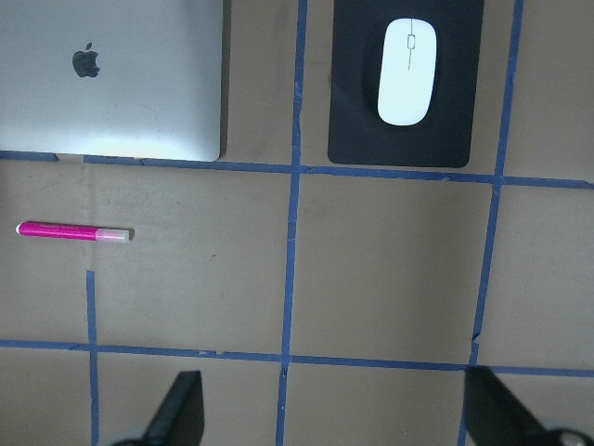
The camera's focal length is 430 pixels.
### Identify whether the mouse is left or right of the gripper in the image.
right

